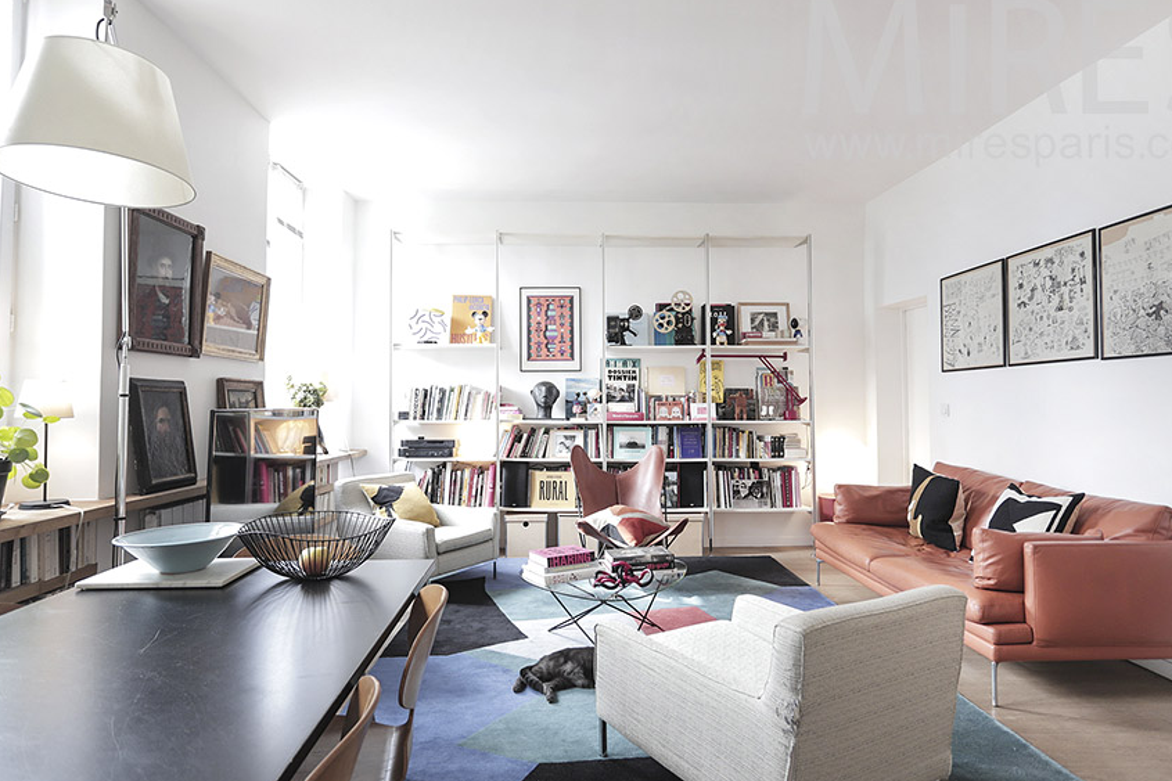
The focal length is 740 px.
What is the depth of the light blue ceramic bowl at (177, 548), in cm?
191.9
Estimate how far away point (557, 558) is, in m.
3.590
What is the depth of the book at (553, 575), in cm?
354.3
